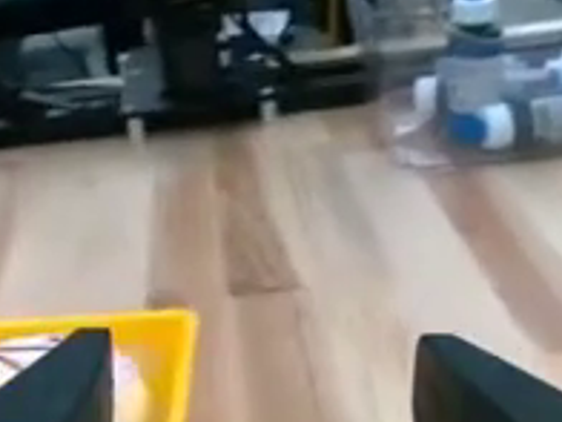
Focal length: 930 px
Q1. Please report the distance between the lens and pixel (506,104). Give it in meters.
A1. Roughly 0.637 m

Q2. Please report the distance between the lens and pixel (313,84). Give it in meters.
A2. Roughly 0.774 m

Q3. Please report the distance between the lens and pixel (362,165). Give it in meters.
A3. Roughly 0.648 m

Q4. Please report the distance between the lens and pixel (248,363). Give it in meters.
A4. Roughly 0.437 m

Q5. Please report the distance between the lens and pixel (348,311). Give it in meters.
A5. Roughly 0.472 m

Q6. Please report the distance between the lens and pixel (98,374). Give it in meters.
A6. Roughly 0.092 m

